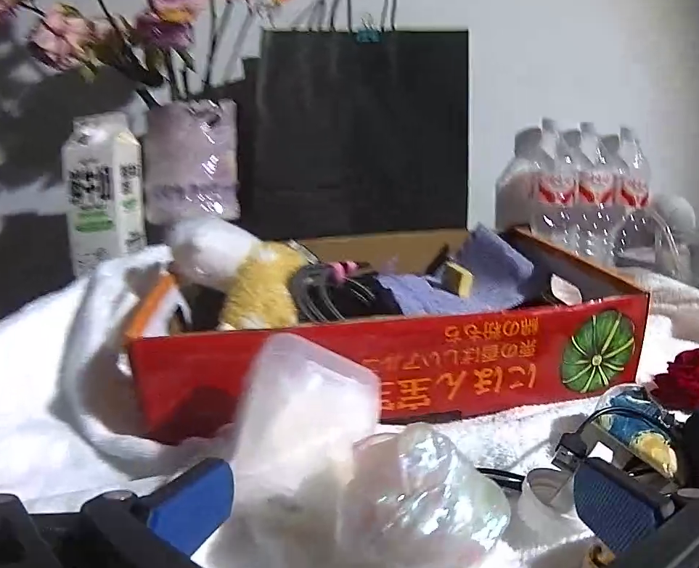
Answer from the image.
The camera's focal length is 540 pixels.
Prompt: Taking the iridescent wrapper near <432, 511> as the closer one, how much farther is the point at <247, 50>?
Response: 51 cm behind.

Prompt: Let me know the depth of the point at <345, 35>.
Response: The camera is 59 cm from the point at <345, 35>.

Prompt: Find the depth of the point at <638, 213>.
Response: Approximately 69 cm.

Prompt: Please report the distance between the lens and the point at <232, 141>.
Response: Close to 62 cm.

Prompt: Quick one: depth of the point at <271, 217>?
Response: The point at <271, 217> sits about 62 cm away.

Prompt: how far between the point at <247, 50> and the iridescent wrapper near <432, 511>
Response: approx 66 cm

Prompt: how far is the point at <232, 141> from the point at <271, 217> in real life
Response: Around 10 cm, point to point.

Prompt: Determine the distance from the point at <697, 51> to the point at <345, 35>.
Response: About 56 cm.

